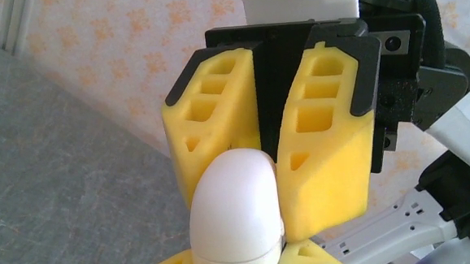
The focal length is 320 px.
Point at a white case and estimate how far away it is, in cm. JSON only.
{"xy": [237, 209], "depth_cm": 6.7}
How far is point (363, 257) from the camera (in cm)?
40.3
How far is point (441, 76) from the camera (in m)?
0.207
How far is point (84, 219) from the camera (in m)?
0.505
